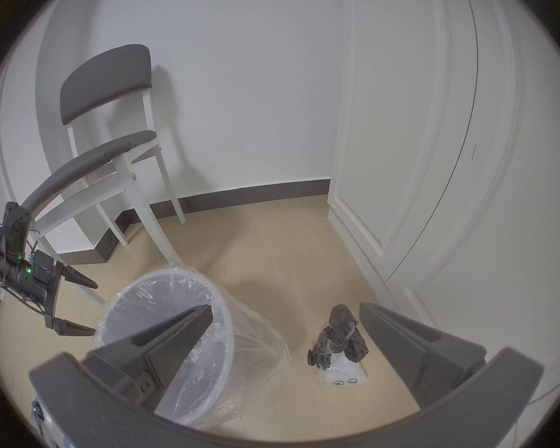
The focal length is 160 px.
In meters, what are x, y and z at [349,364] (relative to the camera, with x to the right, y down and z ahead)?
(0.137, 0.279, 0.238)

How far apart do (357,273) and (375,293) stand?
0.091 metres

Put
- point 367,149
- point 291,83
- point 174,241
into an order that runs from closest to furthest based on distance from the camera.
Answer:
point 367,149 < point 291,83 < point 174,241

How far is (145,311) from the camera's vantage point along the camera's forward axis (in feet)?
0.691

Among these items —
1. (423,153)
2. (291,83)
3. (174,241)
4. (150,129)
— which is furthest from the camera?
(174,241)

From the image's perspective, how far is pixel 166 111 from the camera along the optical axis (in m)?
0.483

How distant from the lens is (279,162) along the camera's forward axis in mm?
734

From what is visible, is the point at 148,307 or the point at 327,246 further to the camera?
the point at 327,246

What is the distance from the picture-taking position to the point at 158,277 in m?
0.223

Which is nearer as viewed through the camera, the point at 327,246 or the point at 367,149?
the point at 367,149

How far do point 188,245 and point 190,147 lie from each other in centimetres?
41.6

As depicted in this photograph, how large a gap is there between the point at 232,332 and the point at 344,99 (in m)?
0.607

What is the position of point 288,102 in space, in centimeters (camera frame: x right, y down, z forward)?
(3.4, -50.0, 56.8)

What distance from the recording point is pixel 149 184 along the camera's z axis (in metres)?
0.637

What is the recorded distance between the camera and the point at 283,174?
0.774m

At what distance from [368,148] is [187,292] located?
502mm

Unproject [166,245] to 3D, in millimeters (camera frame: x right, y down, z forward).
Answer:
(-279, 51, 346)

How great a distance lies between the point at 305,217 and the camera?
2.400 ft

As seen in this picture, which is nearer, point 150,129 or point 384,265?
point 384,265

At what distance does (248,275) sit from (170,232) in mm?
464

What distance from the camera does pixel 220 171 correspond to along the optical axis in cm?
70.2

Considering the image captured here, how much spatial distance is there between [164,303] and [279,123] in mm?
715

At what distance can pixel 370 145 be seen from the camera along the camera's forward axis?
0.347m
